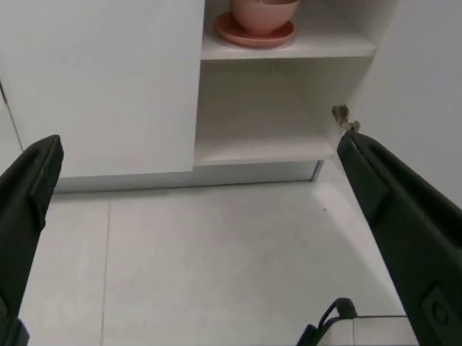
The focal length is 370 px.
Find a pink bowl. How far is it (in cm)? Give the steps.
Position in the image: (276, 8)
Edges: (232, 10), (296, 10)
Apparent size = 296 - 232 = 64 px
Real size ≈ 12.8 cm
Distance = focal length * real size / apparent size = 370 * 12.8 / 64 = 74.0 cm
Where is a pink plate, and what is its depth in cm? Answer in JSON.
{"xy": [229, 29], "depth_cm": 76.8}
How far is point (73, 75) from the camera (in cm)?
70.4
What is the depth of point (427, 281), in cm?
8.4
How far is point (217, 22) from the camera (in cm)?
78.5
